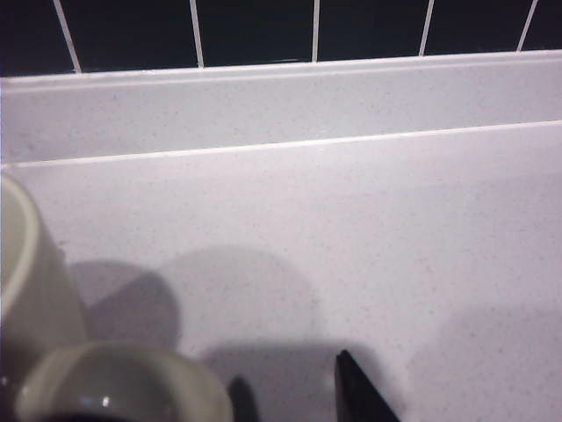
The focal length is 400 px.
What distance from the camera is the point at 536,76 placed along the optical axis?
298 mm

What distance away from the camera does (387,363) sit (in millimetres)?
162

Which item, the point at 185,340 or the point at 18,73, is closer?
the point at 185,340

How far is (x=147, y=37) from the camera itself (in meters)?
0.252

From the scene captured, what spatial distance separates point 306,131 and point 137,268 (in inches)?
6.10

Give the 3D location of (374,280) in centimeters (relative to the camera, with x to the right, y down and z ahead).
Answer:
(4.4, 3.5, 19.7)

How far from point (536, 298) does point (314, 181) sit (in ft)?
0.450

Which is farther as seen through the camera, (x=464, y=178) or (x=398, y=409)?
(x=464, y=178)

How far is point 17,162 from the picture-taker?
0.886 feet

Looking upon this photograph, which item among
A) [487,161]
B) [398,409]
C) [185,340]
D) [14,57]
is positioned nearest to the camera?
[398,409]

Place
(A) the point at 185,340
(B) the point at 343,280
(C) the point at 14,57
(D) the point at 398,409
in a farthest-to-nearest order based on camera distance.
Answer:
(C) the point at 14,57, (B) the point at 343,280, (A) the point at 185,340, (D) the point at 398,409

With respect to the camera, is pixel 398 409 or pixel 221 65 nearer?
pixel 398 409

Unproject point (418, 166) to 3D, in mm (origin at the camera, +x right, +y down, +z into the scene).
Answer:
(92, -30, 278)

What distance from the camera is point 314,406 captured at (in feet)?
0.486

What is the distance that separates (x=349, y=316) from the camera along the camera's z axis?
18.0cm

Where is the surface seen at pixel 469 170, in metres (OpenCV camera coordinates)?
(0.125, -0.026, 0.274)

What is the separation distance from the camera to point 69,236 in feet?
0.720

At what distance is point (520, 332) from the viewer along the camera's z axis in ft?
0.570

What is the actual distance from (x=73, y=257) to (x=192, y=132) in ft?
0.378

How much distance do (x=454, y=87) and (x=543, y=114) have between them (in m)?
0.089

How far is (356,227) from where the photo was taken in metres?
0.227

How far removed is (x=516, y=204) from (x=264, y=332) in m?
0.176

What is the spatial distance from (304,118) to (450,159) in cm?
10.9
